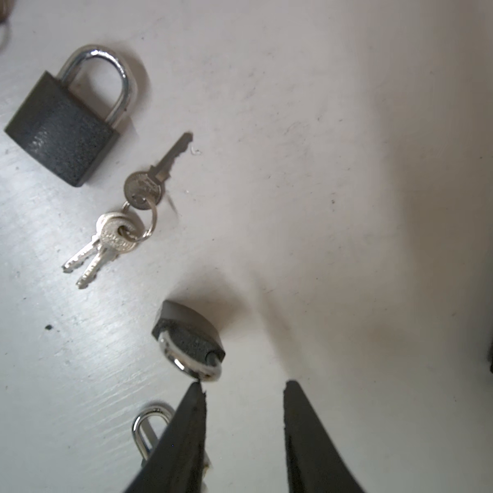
Prompt: To line the key at (143, 185) up vertically with the dark padlock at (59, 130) in the picture, must the key at (143, 185) slide to the left?
Response: yes

Prompt: Hauling the dark padlock over to the key at (143, 185), which side of the dark padlock is the leading side, left or right?
Response: right

